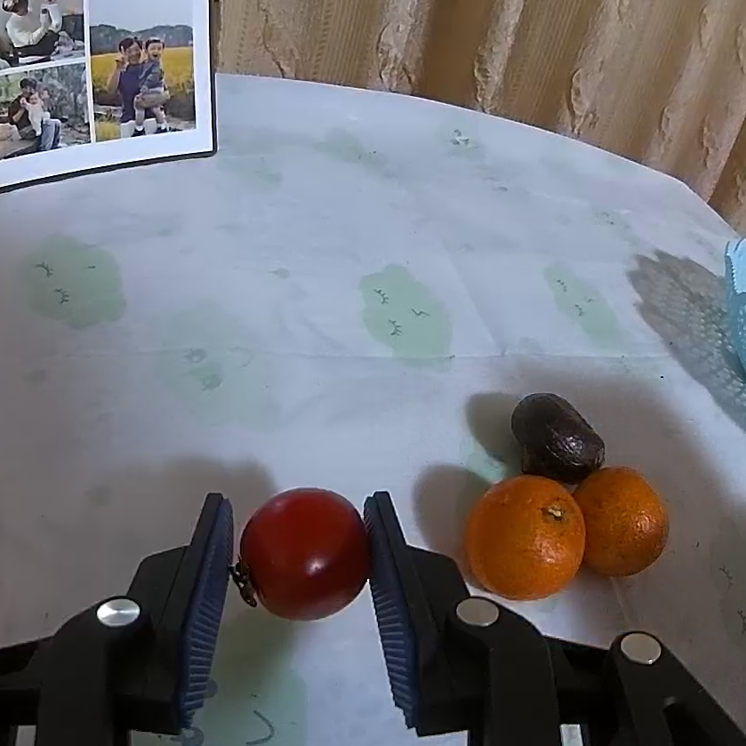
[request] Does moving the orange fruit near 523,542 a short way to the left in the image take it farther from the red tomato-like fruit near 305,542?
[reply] No.
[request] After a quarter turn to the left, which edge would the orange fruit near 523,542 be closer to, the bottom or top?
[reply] Top.
